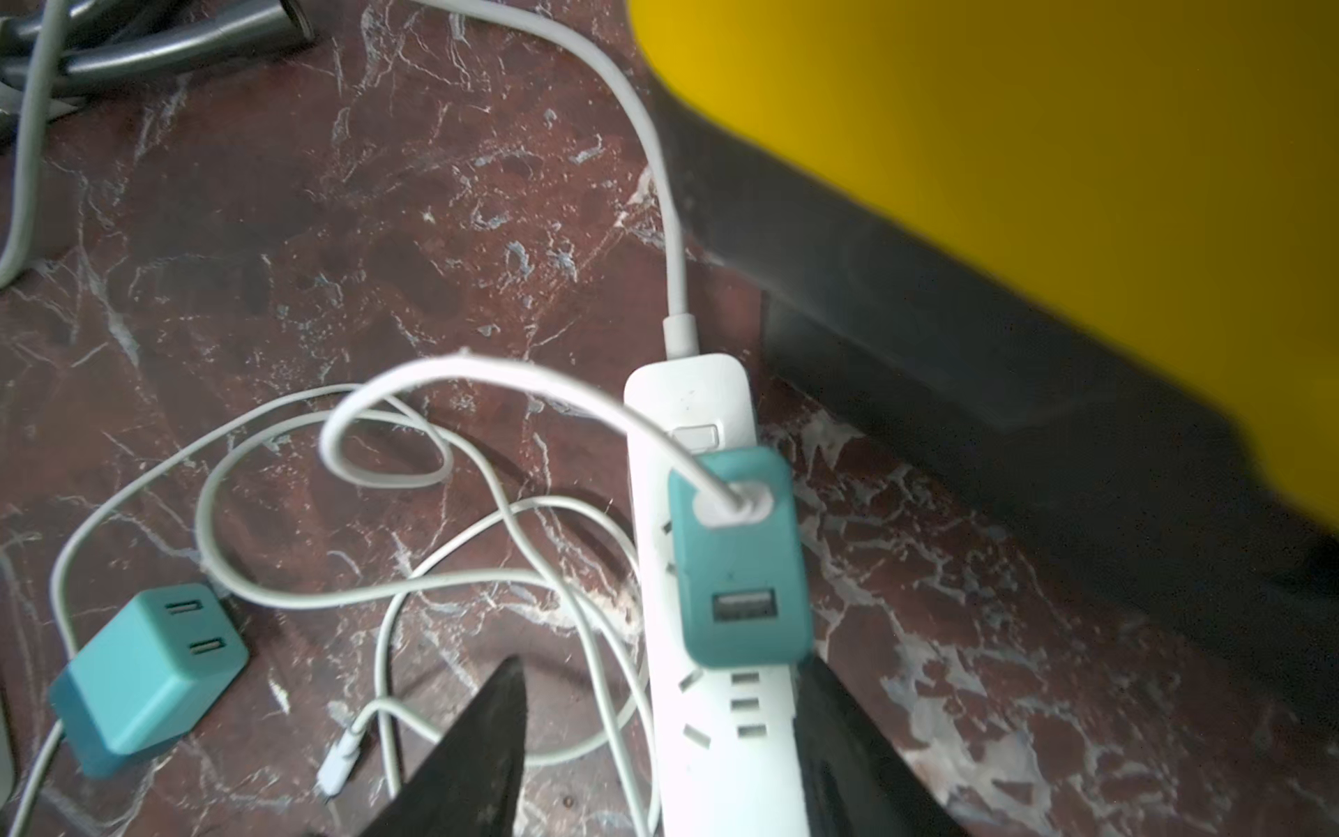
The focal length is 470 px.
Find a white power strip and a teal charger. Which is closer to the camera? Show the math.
White power strip: at (713, 724), depth ≈ 13.2 cm
Teal charger: at (740, 566), depth ≈ 9.3 cm
Depths: 9.3 < 13.2
Closer: teal charger
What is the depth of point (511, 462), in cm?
18.1
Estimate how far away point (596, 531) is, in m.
0.17
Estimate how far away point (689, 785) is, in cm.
13.1
